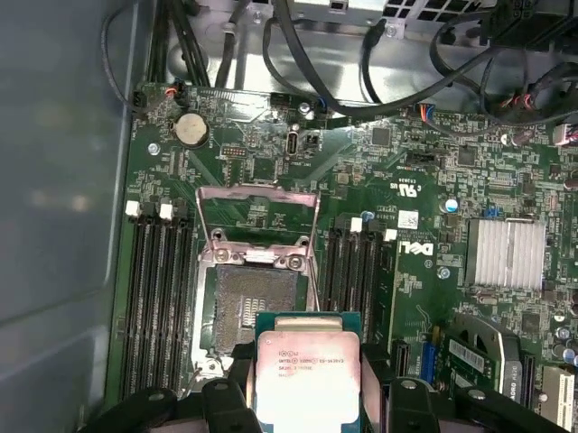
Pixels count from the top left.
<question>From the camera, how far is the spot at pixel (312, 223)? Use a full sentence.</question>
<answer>The depth of the spot at pixel (312, 223) is 23.3 cm.</answer>
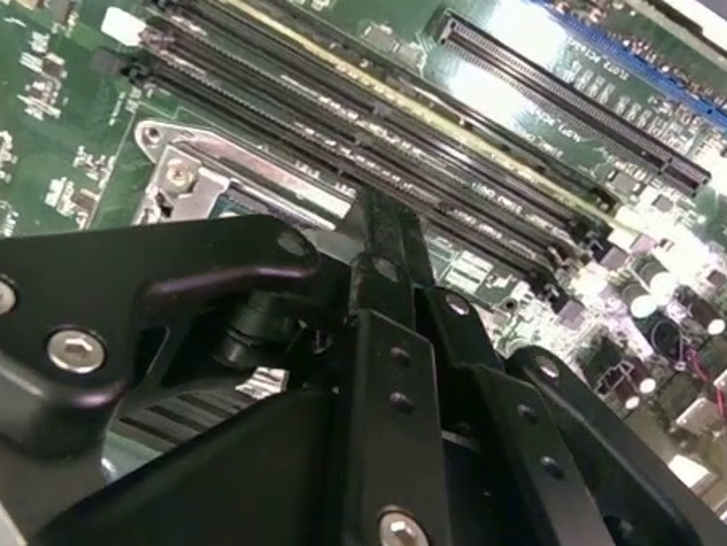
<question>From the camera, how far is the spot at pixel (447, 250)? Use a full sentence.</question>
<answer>The depth of the spot at pixel (447, 250) is 20.7 cm.</answer>
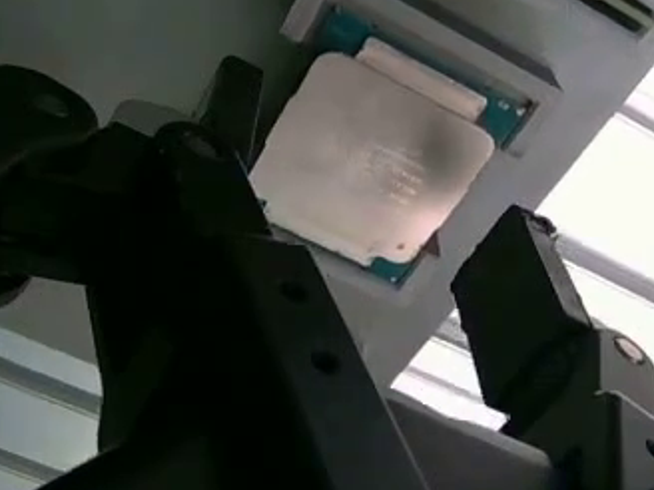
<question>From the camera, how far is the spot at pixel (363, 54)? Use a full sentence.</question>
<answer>The depth of the spot at pixel (363, 54) is 15.5 cm.</answer>
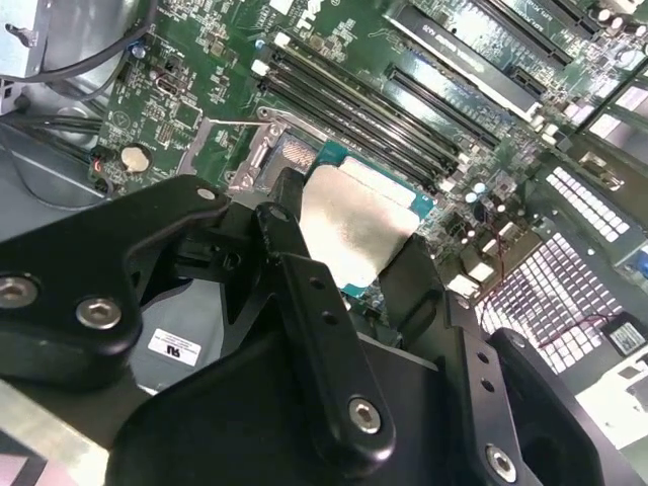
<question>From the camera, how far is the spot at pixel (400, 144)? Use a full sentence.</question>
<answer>The depth of the spot at pixel (400, 144) is 28.5 cm.</answer>
